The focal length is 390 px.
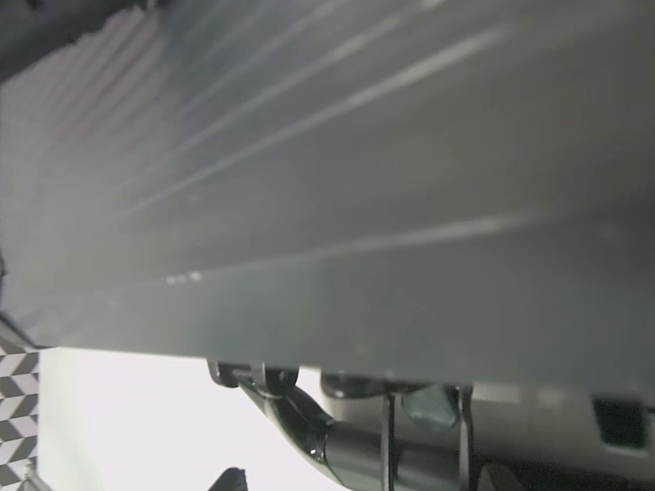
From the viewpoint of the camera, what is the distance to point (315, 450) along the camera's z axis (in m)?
0.14

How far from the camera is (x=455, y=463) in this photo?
0.12 meters

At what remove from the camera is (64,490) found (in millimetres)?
408

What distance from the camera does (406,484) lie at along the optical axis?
12.2cm

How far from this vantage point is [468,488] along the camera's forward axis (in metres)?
0.11

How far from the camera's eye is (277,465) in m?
0.18

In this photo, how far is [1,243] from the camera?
0.457 feet

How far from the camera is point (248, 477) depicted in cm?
19.6

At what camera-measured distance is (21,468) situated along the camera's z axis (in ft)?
1.64
